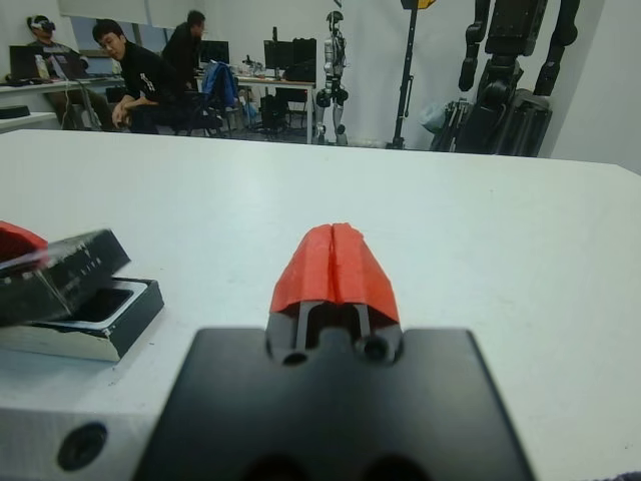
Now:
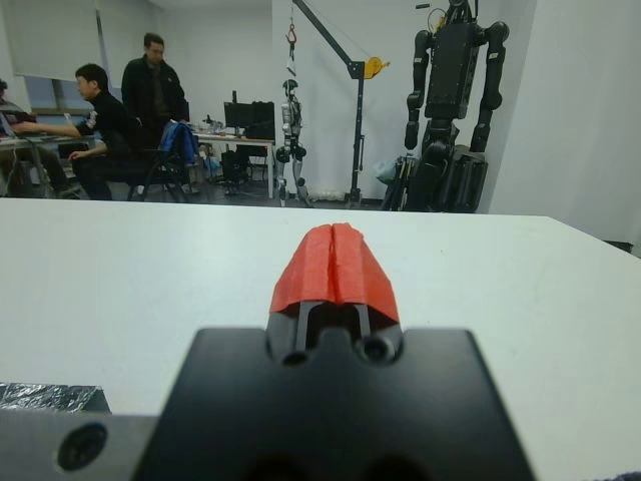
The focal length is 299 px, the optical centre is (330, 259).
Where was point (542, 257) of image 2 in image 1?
[601, 204]
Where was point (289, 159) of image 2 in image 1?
[330, 104]
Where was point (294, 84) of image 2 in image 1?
[339, 17]
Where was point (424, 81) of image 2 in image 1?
[487, 10]
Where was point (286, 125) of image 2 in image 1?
[329, 64]
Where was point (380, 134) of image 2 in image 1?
[430, 75]
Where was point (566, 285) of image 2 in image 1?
[624, 232]
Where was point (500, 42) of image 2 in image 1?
out of view
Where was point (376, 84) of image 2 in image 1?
[431, 16]
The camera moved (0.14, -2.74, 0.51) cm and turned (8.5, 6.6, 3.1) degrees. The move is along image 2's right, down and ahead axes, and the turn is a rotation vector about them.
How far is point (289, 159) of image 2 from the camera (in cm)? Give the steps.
In image 1: (330, 104)
Lens distortion: small
With the camera's turn undone = (330, 104) rotated by (-8.5, -6.6, -3.1) degrees = (290, 157)
Parallax in y = 157 - 159 = -2 px, too small to triangulate
Depth ~ 265.9 cm
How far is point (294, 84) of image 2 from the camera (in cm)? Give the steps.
In image 1: (339, 17)
Lens distortion: small
With the camera's turn undone = (339, 17) rotated by (-8.5, -6.6, -3.1) degrees = (294, 83)
Parallax in y = 83 - 84 = -1 px, too small to triangulate
Depth ~ 246.6 cm
